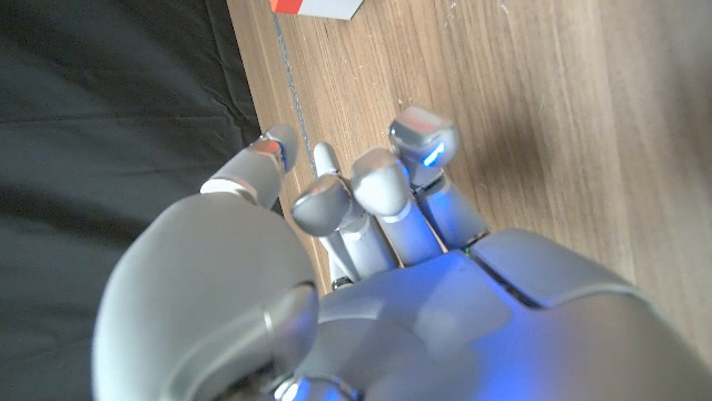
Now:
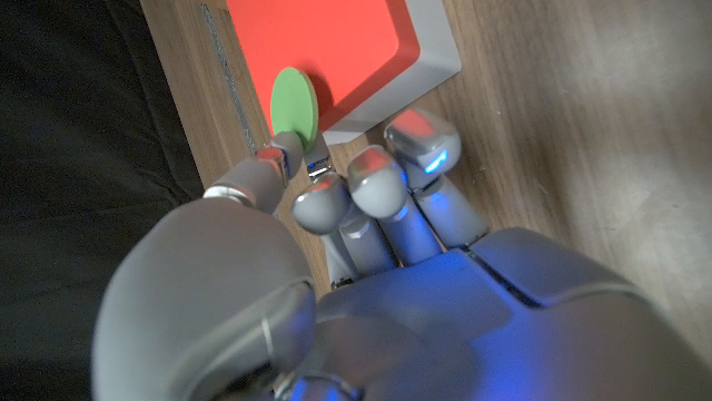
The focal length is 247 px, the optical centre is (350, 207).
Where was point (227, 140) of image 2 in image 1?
[268, 54]
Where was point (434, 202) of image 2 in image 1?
moved
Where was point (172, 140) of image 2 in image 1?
[231, 64]
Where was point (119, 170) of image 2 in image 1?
[190, 86]
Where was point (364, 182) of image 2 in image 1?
moved
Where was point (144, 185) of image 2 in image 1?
[208, 100]
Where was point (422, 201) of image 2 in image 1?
moved
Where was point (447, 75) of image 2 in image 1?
out of view
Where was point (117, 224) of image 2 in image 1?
[189, 130]
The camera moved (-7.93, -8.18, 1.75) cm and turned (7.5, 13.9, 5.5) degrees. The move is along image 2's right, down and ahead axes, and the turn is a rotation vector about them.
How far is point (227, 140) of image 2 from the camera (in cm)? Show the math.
Match in image 1: (268, 54)
Lens distortion: small, but non-square pixels can throw off triangulation
Depth by eye ≈ 43.6 cm
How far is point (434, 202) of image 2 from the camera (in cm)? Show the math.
Match in image 1: it moved, so can't triangulate
Depth by eye ≈ 9.2 cm
